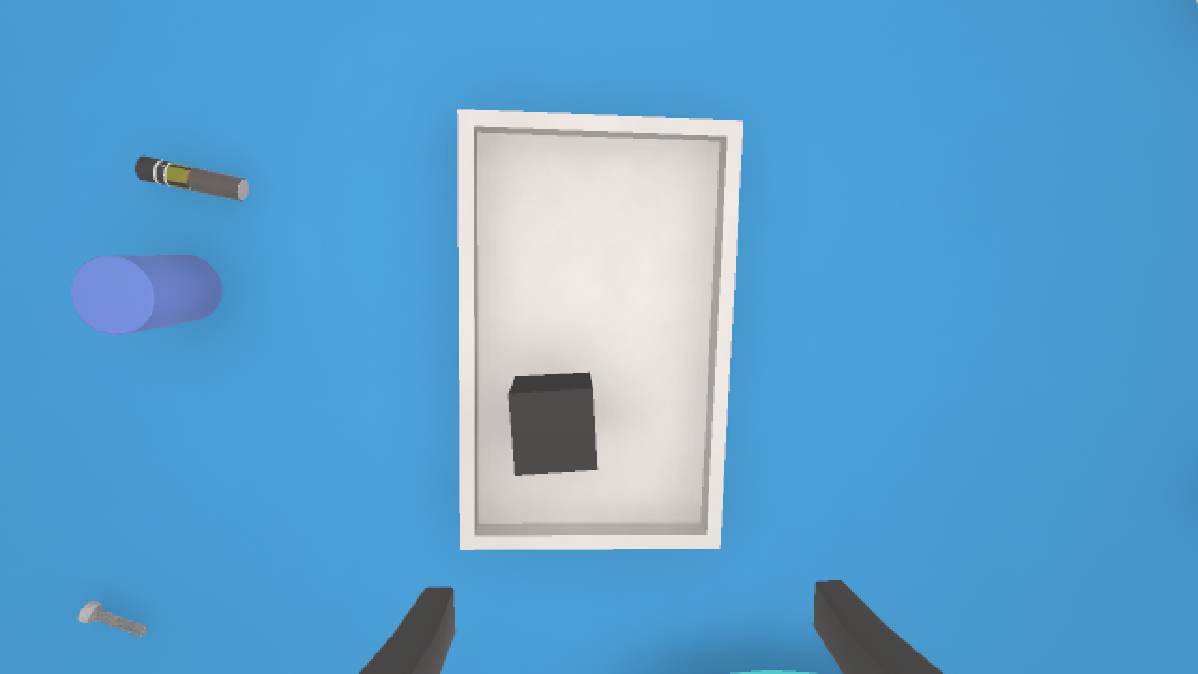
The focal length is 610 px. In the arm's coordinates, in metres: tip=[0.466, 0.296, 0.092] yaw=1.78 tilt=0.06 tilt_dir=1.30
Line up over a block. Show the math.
Block: pixel (553, 424)
Going straight down, the gripper lands at: (597, 430)
Gap right in the picture ≈ -0.021 m
Gap up in the picture ≈ 0.015 m
Picture right, in the arm's axes = (cos(yaw), sin(yaw)) = (cos(1.78), sin(1.78)) = (-0.208, 0.978)
Picture up, in the arm's axes = (-sin(yaw), cos(yaw)) = (-0.978, -0.208)
Move = gap right * picture right + gap up * picture up = -0.021 * (-0.208, 0.978) + 0.015 * (-0.978, -0.208) = (-0.010, -0.024) m
Target = tip + move = (0.466, 0.296) + (-0.010, -0.024) = (0.456, 0.272) m
Length of the move = sqrt((-0.010)^2 + (-0.024)^2) = 0.026 m
Lined up before the move (within 0.02 m)? 0.026 >= 0.02, so no
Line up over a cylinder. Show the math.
Cylinder: pixel (145, 291)
Going straight down, the gripper lands at: (597, 430)
Gap right in the picture ≈ -0.178 m
Gap up in the picture ≈ 0.076 m
Picture right, in the arm's axes = (cos(yaw), sin(yaw)) = (cos(1.78), sin(1.78)) = (-0.208, 0.978)
Picture up, in the arm's axes = (-sin(yaw), cos(yaw)) = (-0.978, -0.208)
Move = gap right * picture right + gap up * picture up = -0.178 * (-0.208, 0.978) + 0.076 * (-0.978, -0.208) = (-0.037, -0.190) m
Target = tip + move = (0.466, 0.296) + (-0.037, -0.190) = (0.429, 0.106) m
Length of the move = sqrt((-0.037)^2 + (-0.190)^2) = 0.194 m
Lined up before the move (within 0.02 m)? 0.194 >= 0.02, so no
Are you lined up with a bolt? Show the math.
Bolt: pixel (109, 618)
Going straight down, the gripper lands at: (597, 430)
Gap right in the picture ≈ -0.241 m
Gap up in the picture ≈ -0.087 m
Picture right, in the arm's axes = (cos(yaw), sin(yaw)) = (cos(1.78), sin(1.78)) = (-0.208, 0.978)
Picture up, in the arm's axes = (-sin(yaw), cos(yaw)) = (-0.978, -0.208)
Move = gap right * picture right + gap up * picture up = -0.241 * (-0.208, 0.978) + (-0.087) * (-0.978, -0.208) = (0.135, -0.218) m
Target = tip + move = (0.466, 0.296) + (0.135, -0.218) = (0.601, 0.078) m
Length of the move = sqrt(0.135^2 + (-0.218)^2) = 0.256 m
Lined up (within 0.02 m)? 0.256 >= 0.02, so no
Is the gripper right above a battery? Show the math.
Battery: pixel (191, 178)
Going straight down, the gripper lands at: (597, 430)
Gap right in the picture ≈ -0.178 m
Gap up in the picture ≈ 0.123 m
Picture right, in the arm's axes = (cos(yaw), sin(yaw)) = (cos(1.78), sin(1.78)) = (-0.208, 0.978)
Picture up, in the arm's axes = (-sin(yaw), cos(yaw)) = (-0.978, -0.208)
Move = gap right * picture right + gap up * picture up = -0.178 * (-0.208, 0.978) + 0.123 * (-0.978, -0.208) = (-0.083, -0.200) m
Target = tip + move = (0.466, 0.296) + (-0.083, -0.200) = (0.383, 0.096) m
Length of the move = sqrt((-0.083)^2 + (-0.200)^2) = 0.217 m
Lined up (within 0.02 m)? 0.217 >= 0.02, so no
